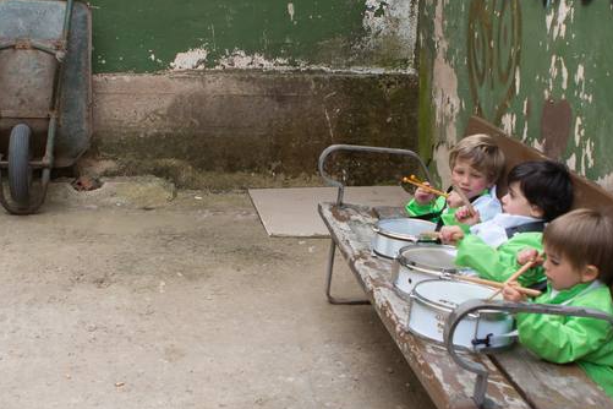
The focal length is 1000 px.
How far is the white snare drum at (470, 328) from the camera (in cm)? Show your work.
Edges: (408, 310), (513, 318)
Actual size ≈ 30.0 cm
Size in pixels = √((513 - 408)² + (318 - 310)²) = 105 px
Depth = focal length · actual size / size in pixels = 1000 · 30.0 / 105 = 285.7 cm
